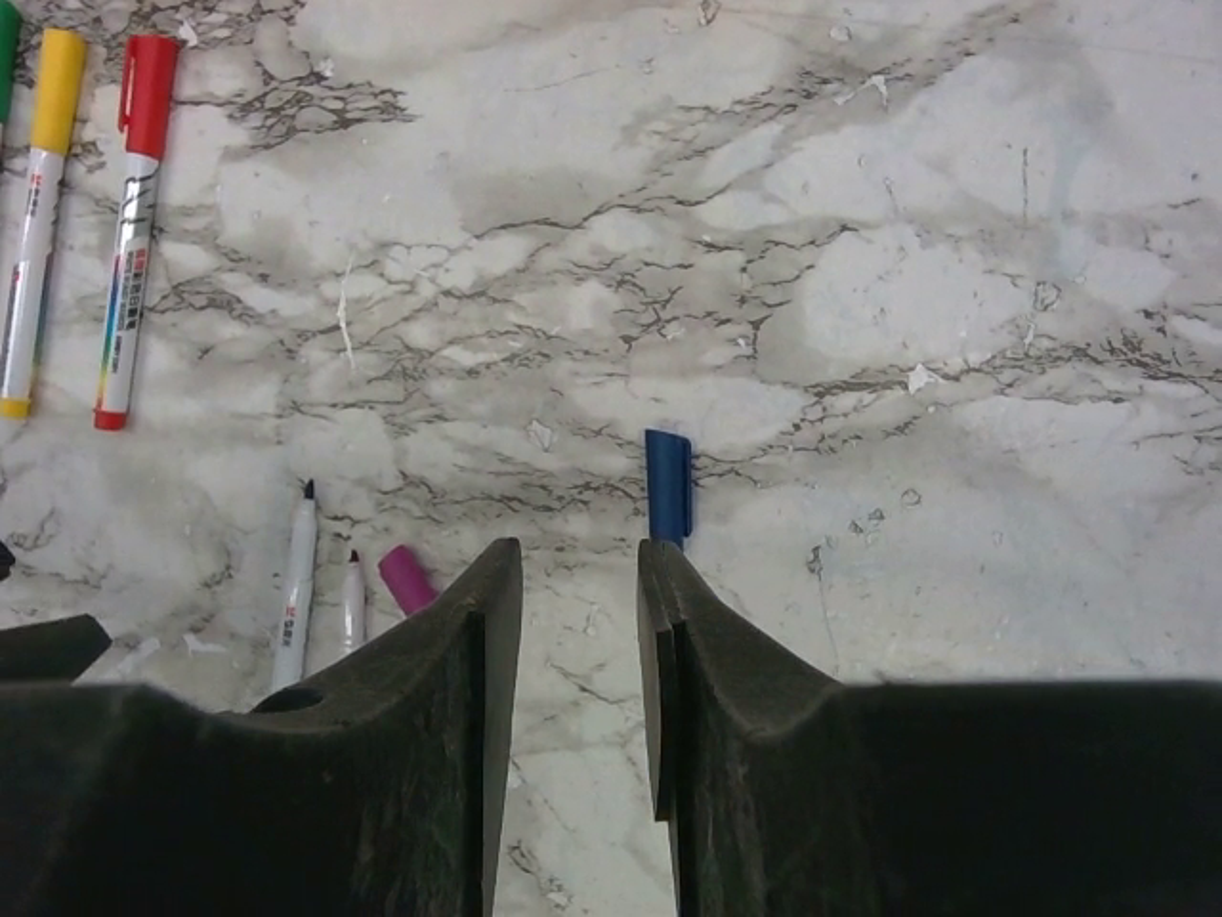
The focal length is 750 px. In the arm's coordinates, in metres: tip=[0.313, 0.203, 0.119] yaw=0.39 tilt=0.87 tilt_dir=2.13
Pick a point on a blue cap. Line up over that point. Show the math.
Blue cap: pixel (669, 453)
Where the gripper would land: (647, 511)
Error right in the image ≈ 0.008 m
Error up in the image ≈ 0.018 m
Image right, in the arm's axes = (cos(yaw), sin(yaw)) = (cos(0.39), sin(0.39)) = (0.925, 0.380)
Image up, in the arm's axes = (-sin(yaw), cos(yaw)) = (-0.380, 0.925)
Move = error right × image right + error up × image up = 0.008 × (0.925, 0.380) + 0.018 × (-0.380, 0.925) = (0.001, 0.020) m
New position = tip + move = (0.313, 0.203) + (0.001, 0.020) = (0.314, 0.223) m
Length of the move = √(0.001² + 0.020²) = 0.02002 m
Lined up already (within 0.02 m)? 0.02002 ≥ 0.02, so no
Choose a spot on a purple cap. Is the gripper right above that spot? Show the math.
Purple cap: pixel (405, 577)
Where the gripper would land: (647, 511)
Error right in the image ≈ -0.083 m
Error up in the image ≈ -0.024 m
Image right, in the arm's axes = (cos(yaw), sin(yaw)) = (cos(0.39), sin(0.39)) = (0.925, 0.380)
Image up, in the arm's axes = (-sin(yaw), cos(yaw)) = (-0.380, 0.925)
Move = error right × image right + error up × image up = -0.083 × (0.925, 0.380) + (-0.024) × (-0.380, 0.925) = (-0.068, -0.054) m
New position = tip + move = (0.313, 0.203) + (-0.068, -0.054) = (0.245, 0.149) m
Length of the move = √((-0.068)² + (-0.054)²) = 0.087 m
Lined up (within 0.02 m)? 0.087 ≥ 0.02, so no
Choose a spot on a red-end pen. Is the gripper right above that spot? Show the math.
Red-end pen: pixel (146, 94)
Where the gripper would land: (647, 511)
Error right in the image ≈ -0.174 m
Error up in the image ≈ 0.145 m
Image right, in the arm's axes = (cos(yaw), sin(yaw)) = (cos(0.39), sin(0.39)) = (0.925, 0.380)
Image up, in the arm's axes = (-sin(yaw), cos(yaw)) = (-0.380, 0.925)
Move = error right × image right + error up × image up = -0.174 × (0.925, 0.380) + 0.145 × (-0.380, 0.925) = (-0.216, 0.068) m
New position = tip + move = (0.313, 0.203) + (-0.216, 0.068) = (0.097, 0.271) m
Length of the move = √((-0.216)² + 0.068²) = 0.226 m
Lined up (within 0.02 m)? 0.226 ≥ 0.02, so no
